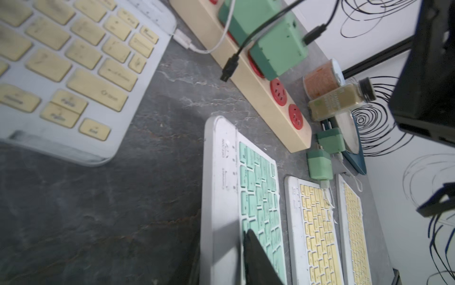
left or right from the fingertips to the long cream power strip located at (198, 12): left
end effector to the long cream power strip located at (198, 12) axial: 13.4 centimeters
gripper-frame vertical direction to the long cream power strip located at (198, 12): up
